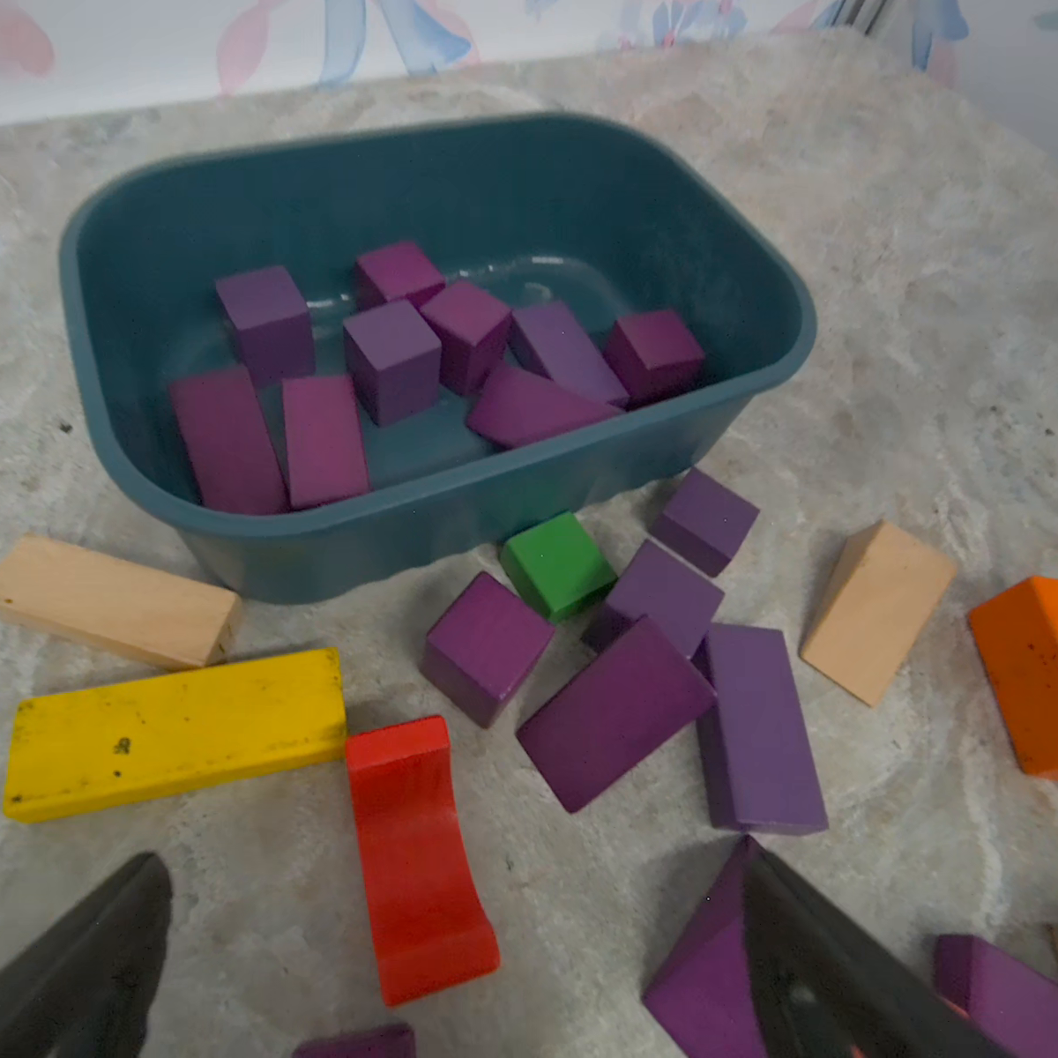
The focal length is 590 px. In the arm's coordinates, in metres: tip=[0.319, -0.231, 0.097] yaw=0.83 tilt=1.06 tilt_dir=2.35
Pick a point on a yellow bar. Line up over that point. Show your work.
Yellow bar: pixel (161, 736)
Going straight down, the gripper lands at: (435, 904)
Gap right in the image ≈ -0.077 m
Gap up in the image ≈ 0.038 m
Image right, in the arm's axes = (cos(yaw), sin(yaw)) = (cos(0.83), sin(0.83)) = (0.675, 0.738)
Image up, in the arm's axes = (-sin(yaw), cos(yaw)) = (-0.738, 0.675)
Move = gap right · image right + gap up · image up = -0.077 · (0.675, 0.738) + 0.038 · (-0.738, 0.675) = (-0.080, -0.031) m
New position = tip + move = (0.319, -0.231) + (-0.080, -0.031) = (0.239, -0.262) m
Length of the move = √((-0.080)² + (-0.031)²) = 0.086 m
Lined up to begin with (within 0.02 m)? 0.086 ≥ 0.02, so no
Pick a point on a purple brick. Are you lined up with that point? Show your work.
Purple brick: pixel (637, 696)
Going straight down, the gripper lands at: (435, 904)
Gap right in the image ≈ 0.057 m
Gap up in the image ≈ 0.048 m
Image right, in the arm's axes = (cos(yaw), sin(yaw)) = (cos(0.83), sin(0.83)) = (0.675, 0.738)
Image up, in the arm's axes = (-sin(yaw), cos(yaw)) = (-0.738, 0.675)
Move = gap right · image right + gap up · image up = 0.057 · (0.675, 0.738) + 0.048 · (-0.738, 0.675) = (0.003, 0.074) m
New position = tip + move = (0.319, -0.231) + (0.003, 0.074) = (0.322, -0.157) m
Length of the move = √(0.003² + 0.074²) = 0.074 m
Lined up (within 0.02 m)? 0.074 ≥ 0.02, so no
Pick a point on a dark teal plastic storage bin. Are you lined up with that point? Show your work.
Dark teal plastic storage bin: pixel (549, 204)
Going straight down, the gripper lands at: (435, 904)
Gap right in the image ≈ 0.049 m
Gap up in the image ≈ 0.272 m
Image right, in the arm's axes = (cos(yaw), sin(yaw)) = (cos(0.83), sin(0.83)) = (0.675, 0.738)
Image up, in the arm's axes = (-sin(yaw), cos(yaw)) = (-0.738, 0.675)
Move = gap right · image right + gap up · image up = 0.049 · (0.675, 0.738) + 0.272 · (-0.738, 0.675) = (-0.168, 0.220) m
New position = tip + move = (0.319, -0.231) + (-0.168, 0.220) = (0.151, -0.011) m
Length of the move = √((-0.168)² + 0.220²) = 0.277 m
Lined up (within 0.02 m)? 0.277 ≥ 0.02, so no
